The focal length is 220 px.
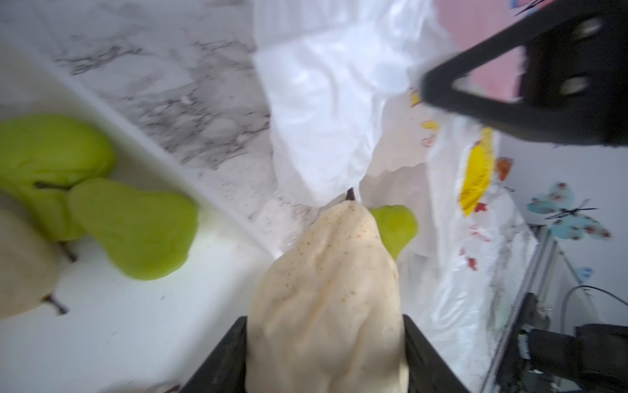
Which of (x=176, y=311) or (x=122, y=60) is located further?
(x=122, y=60)

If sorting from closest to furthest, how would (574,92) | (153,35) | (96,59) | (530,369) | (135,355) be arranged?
(574,92), (135,355), (96,59), (153,35), (530,369)

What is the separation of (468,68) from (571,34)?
0.043 m

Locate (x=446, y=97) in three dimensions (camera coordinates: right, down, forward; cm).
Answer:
(6.0, -4.5, 10.2)

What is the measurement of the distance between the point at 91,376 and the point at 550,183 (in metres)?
0.832

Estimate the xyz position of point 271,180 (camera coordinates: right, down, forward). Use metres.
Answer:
(-0.058, -0.024, 0.282)

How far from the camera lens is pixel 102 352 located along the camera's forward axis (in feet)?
0.592

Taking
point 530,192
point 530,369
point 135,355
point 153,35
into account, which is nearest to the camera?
point 135,355

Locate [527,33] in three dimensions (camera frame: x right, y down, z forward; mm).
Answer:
(93, -70, 98)

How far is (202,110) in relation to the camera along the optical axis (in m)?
0.266

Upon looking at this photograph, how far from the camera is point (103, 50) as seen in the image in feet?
0.777

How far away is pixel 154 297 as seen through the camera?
0.203 m

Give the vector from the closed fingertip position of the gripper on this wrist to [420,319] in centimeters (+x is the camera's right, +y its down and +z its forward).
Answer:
(15.6, 11.7, 23.6)

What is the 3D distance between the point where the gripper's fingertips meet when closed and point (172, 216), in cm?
14.0

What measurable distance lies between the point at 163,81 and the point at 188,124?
5.4 cm

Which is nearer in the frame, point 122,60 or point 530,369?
point 122,60

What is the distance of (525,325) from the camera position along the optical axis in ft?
1.375

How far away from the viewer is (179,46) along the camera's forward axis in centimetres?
27.3

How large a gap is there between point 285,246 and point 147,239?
5.60 inches

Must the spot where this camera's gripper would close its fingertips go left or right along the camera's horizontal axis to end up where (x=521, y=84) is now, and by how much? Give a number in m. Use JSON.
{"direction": "right", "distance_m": 0.112}

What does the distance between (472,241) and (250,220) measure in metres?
0.420

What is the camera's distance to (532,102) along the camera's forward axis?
0.371 ft

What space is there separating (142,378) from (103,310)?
6.3 centimetres

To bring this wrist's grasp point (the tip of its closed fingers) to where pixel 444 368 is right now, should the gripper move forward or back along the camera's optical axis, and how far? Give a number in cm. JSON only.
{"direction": "back", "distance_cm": 2.9}

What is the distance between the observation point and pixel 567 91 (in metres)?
0.098

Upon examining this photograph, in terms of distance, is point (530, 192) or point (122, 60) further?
point (530, 192)

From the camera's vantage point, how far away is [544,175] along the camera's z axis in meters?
0.525
